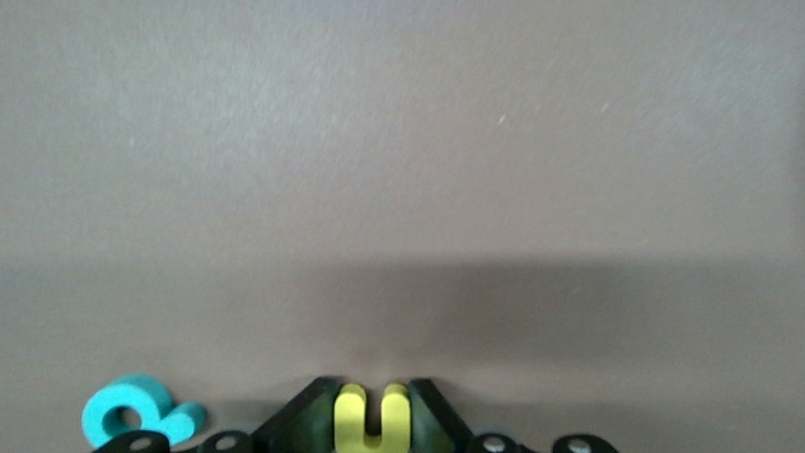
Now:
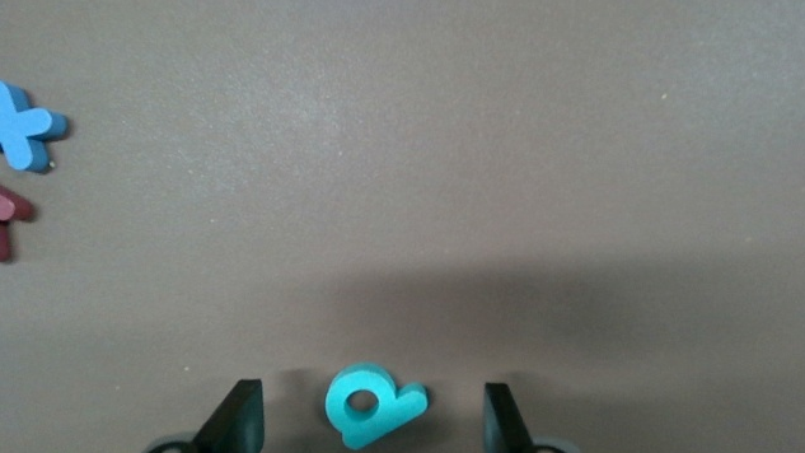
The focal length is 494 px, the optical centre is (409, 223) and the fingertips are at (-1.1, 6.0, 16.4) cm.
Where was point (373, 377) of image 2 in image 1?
[137, 393]
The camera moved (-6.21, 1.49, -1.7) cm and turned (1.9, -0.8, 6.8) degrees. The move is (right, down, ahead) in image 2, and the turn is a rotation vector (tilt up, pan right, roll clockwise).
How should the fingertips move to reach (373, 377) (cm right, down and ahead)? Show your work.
Match in image 1: (137, 393)
Lens distortion: small
With the camera's turn undone = (137, 393) rotated by (-1.9, 0.8, -6.8) degrees = (165, 441)
Disparity in x = 165 − 373 = -208 px
Pixels from centre = 165 − 409 = -244 px
Depth = (focal length × move right − pixels from centre × move ahead) / disparity = (494 × (-6.21) − (-244) × (-1.7)) / (-208) = (-3067.74 − 414.8) / (-208) = -3482.54 / (-208) = 16.7 cm
Right of the camera = (x − centre x) × depth / focal length = (373 − 409) × 16.7 / 494 = -1.2 cm
Down from the camera = (y − centre y) × depth / focal length = (377 − 223) × 16.7 / 494 = 5.2 cm
Offset = (right, down, depth) − fingertips = (-1.2, 5.2, 16.7) − (-1.1, 6.0, 16.4) = (-0.1, -0.8, 0.3) cm
Between the fingers? yes
